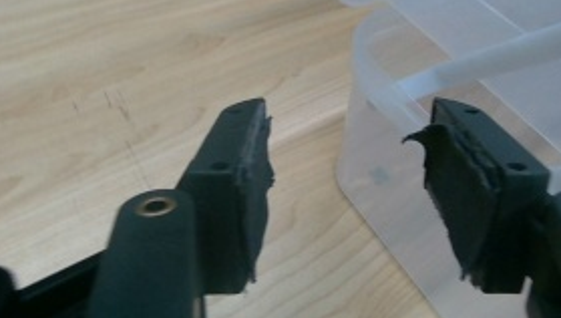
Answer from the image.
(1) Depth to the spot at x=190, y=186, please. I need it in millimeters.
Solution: Maybe 80 millimeters.
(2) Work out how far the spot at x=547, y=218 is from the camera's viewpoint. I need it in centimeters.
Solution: About 7 centimeters from the camera.
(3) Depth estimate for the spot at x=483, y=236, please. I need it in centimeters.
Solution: That's 8 centimeters.
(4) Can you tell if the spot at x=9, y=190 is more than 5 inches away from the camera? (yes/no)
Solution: yes
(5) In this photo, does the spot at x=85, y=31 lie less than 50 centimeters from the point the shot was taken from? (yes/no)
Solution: yes
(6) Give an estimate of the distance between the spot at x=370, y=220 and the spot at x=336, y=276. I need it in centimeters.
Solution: It's about 4 centimeters.
